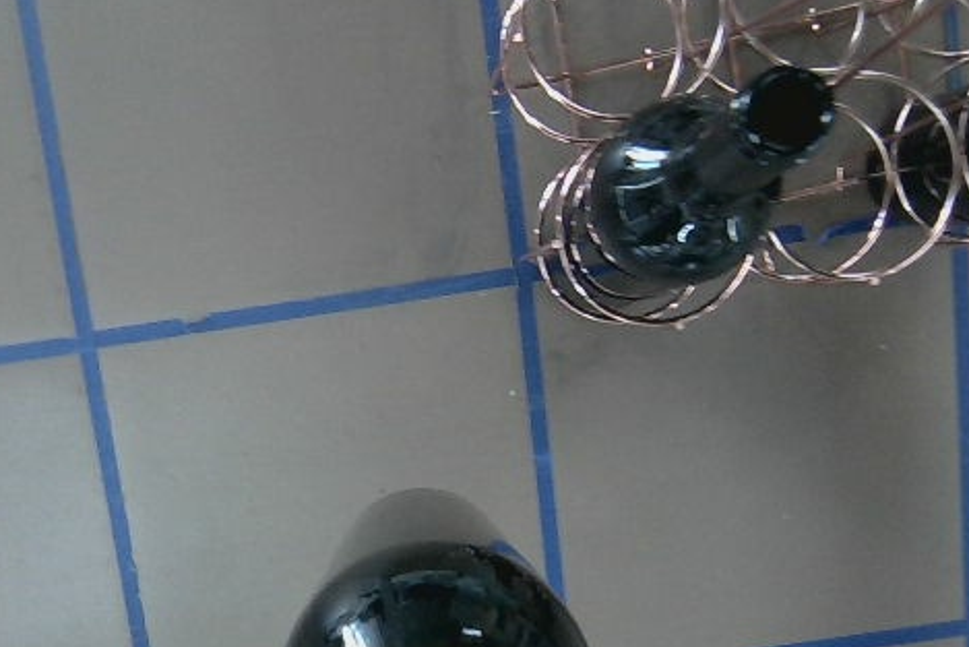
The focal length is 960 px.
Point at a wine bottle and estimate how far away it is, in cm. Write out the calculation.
Location: (686, 182)
Edge pixels: (653, 108), (767, 222)
Apparent span = √((767 - 653)² + (222 - 108)²) = 161 px
True span ≈ 6.2 cm
Distance from the camera = focal length × true span / apparent span = 960 × 6.2 / 161 = 37.0 cm
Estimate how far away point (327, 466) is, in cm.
54.5
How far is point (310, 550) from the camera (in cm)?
55.3
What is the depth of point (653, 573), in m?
0.552
